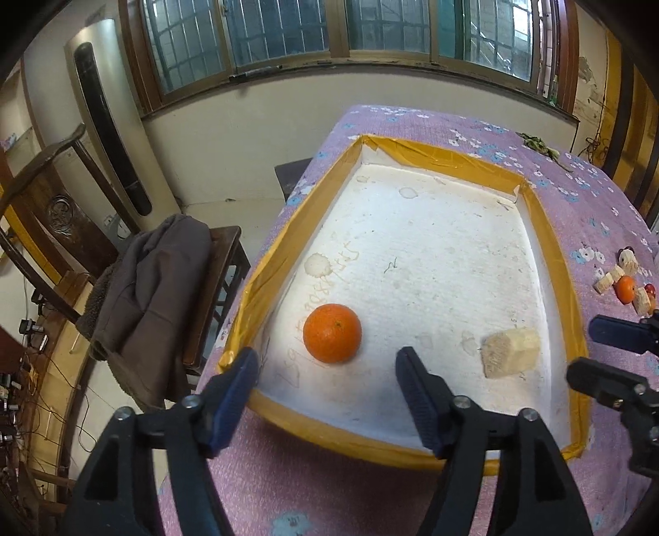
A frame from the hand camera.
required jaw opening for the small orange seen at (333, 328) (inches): 1.3
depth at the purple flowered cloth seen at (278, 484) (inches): 4.3
